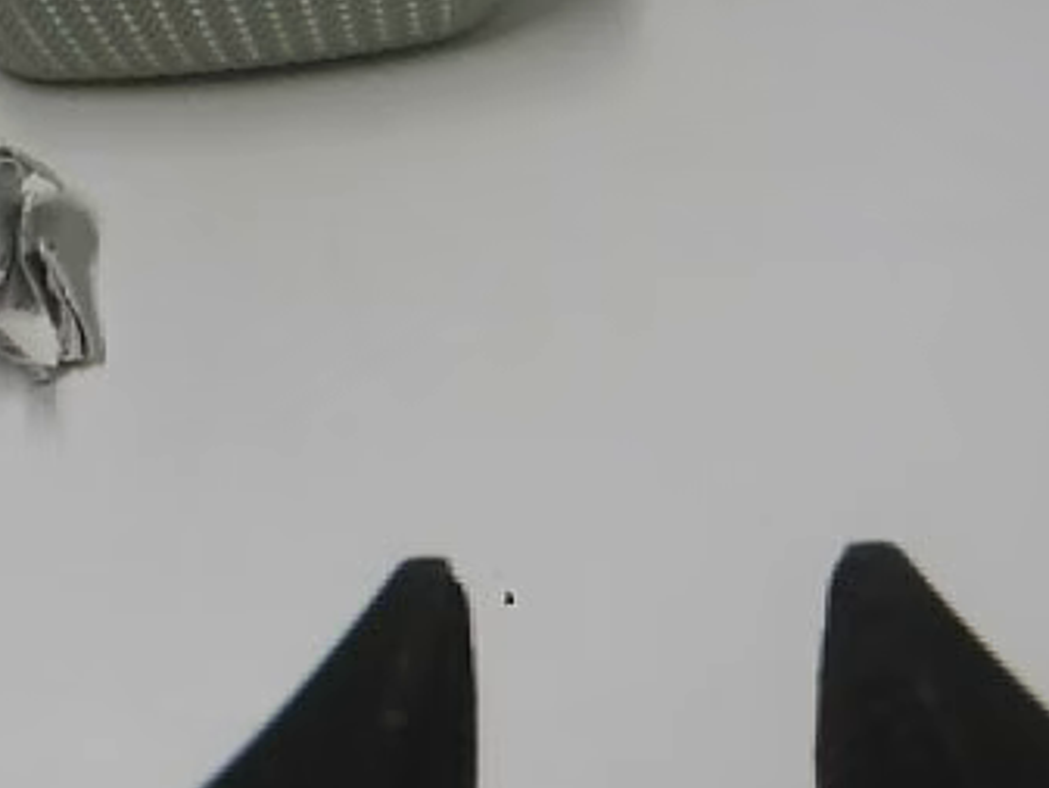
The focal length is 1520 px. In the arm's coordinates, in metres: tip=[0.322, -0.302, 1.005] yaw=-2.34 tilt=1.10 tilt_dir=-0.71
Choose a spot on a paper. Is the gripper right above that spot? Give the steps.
Paper: pixel (17, 294)
Where the gripper would land: below the image
Gap right in the image ≈ -0.195 m
Gap up in the image ≈ 0.229 m
Image right, in the arm's axes = (cos(yaw), sin(yaw)) = (cos(-2.34), sin(-2.34)) = (-0.696, -0.718)
Image up, in the arm's axes = (-sin(yaw), cos(yaw)) = (0.718, -0.696)
Move = gap right × image right + gap up × image up = -0.195 × (-0.696, -0.718) + 0.229 × (0.718, -0.696) = (0.300, -0.019) m
Goal = tip + move = (0.322, -0.302) + (0.300, -0.019) = (0.622, -0.321) m
Length of the move = √(0.300² + (-0.019)²) = 0.301 m
Lined up (within 0.02 m)? 0.301 ≥ 0.02, so no
